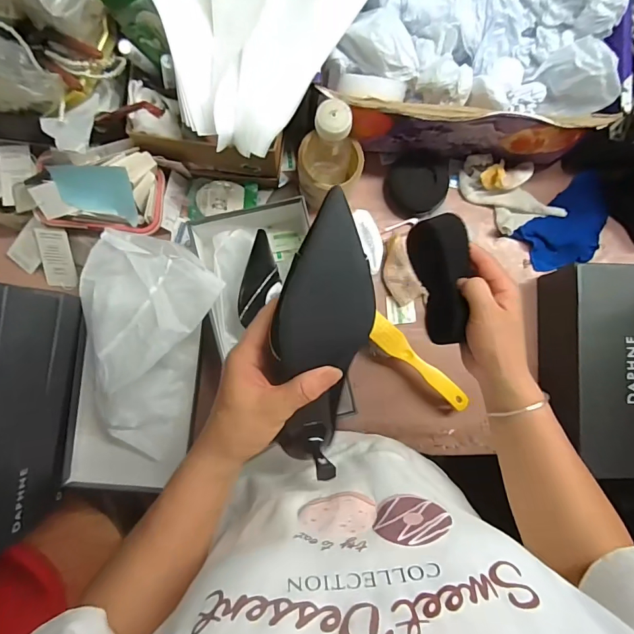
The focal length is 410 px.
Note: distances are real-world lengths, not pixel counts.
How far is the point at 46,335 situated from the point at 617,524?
0.63 metres

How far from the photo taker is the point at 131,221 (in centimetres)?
55.8

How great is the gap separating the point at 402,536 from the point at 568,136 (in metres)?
0.58

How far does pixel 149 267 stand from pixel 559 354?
584 millimetres

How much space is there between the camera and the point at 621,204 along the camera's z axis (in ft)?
2.19

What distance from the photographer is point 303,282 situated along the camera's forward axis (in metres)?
0.29

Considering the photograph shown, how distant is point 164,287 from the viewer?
0.53 m

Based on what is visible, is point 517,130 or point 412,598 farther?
point 517,130

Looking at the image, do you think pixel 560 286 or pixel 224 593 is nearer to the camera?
pixel 224 593

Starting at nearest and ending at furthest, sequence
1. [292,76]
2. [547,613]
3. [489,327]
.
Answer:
[547,613]
[489,327]
[292,76]

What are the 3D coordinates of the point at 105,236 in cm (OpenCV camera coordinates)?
(-27.5, -10.2, 55.0)

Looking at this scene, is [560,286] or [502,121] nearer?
[502,121]

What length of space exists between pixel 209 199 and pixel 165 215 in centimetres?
6.7

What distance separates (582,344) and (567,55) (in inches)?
14.51

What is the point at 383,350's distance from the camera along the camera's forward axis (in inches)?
24.03

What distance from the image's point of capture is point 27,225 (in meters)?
0.59

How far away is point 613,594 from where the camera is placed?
0.27 metres

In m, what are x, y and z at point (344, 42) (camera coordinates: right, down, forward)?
(0.033, -0.322, 0.510)

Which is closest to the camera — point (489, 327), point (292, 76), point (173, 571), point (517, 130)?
point (173, 571)

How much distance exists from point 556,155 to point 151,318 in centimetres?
63.4

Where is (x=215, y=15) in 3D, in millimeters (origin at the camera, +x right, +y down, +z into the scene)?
(-119, -354, 517)

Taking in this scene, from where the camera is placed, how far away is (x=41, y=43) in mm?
555

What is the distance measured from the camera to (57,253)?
0.60 metres
